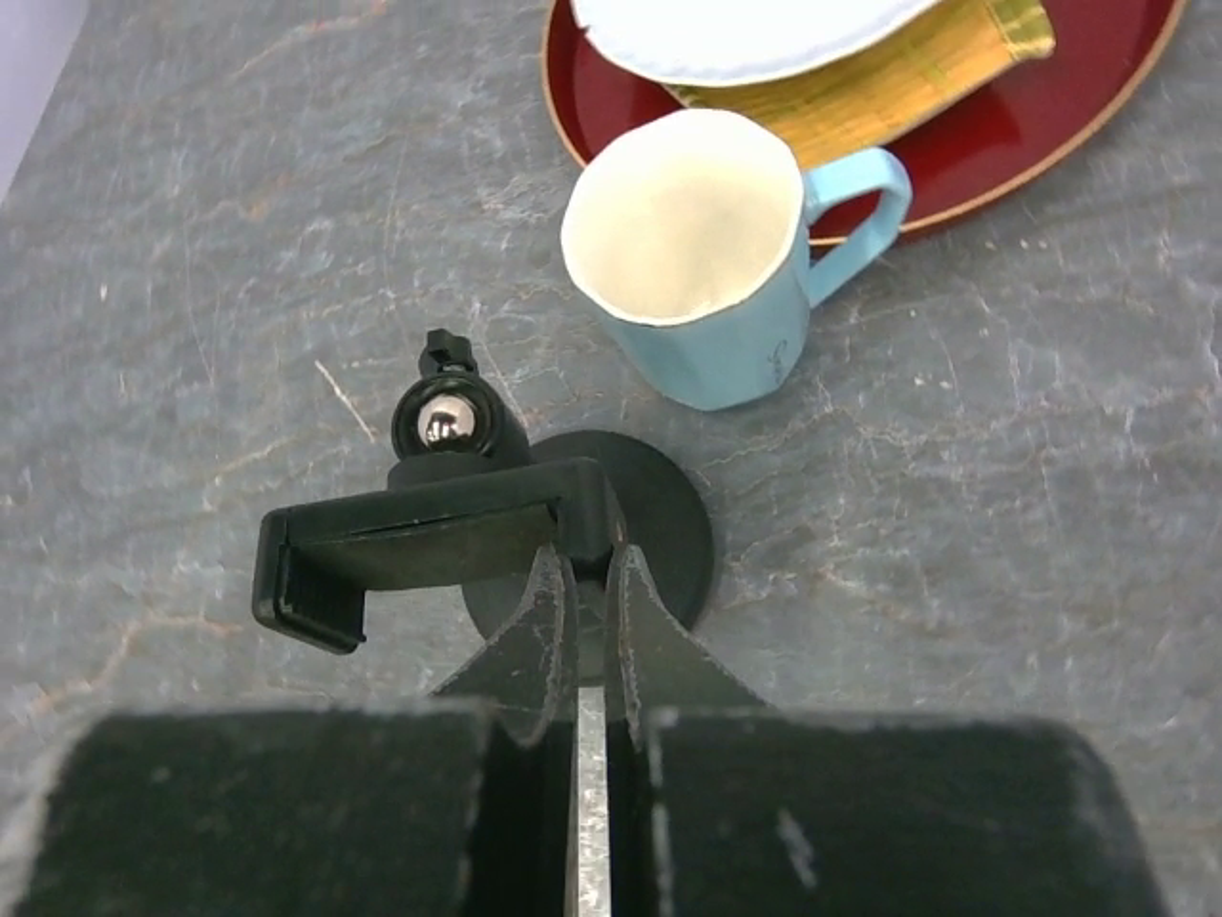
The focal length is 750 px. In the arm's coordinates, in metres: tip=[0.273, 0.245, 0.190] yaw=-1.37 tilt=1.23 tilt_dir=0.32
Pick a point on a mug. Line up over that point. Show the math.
Mug: at (690, 249)
Spot straight below the gripper: (597, 564)
Gap right in the picture ≈ 0.009 m
Gap up in the picture ≈ 0.116 m
Picture right, in the arm's axes = (cos(yaw), sin(yaw)) = (cos(-1.37), sin(-1.37)) = (0.199, -0.980)
Picture up, in the arm's axes = (-sin(yaw), cos(yaw)) = (0.980, 0.199)
Move = gap right × picture right + gap up × picture up = 0.009 × (0.199, -0.980) + 0.116 × (0.980, 0.199) = (0.115, 0.014) m
Goal = tip + move = (0.273, 0.245) + (0.115, 0.014) = (0.388, 0.259) m
Distance to move = √(0.115² + 0.014²) = 0.116 m
Lined up to begin with (within 0.02 m)? 0.116 ≥ 0.02, so no
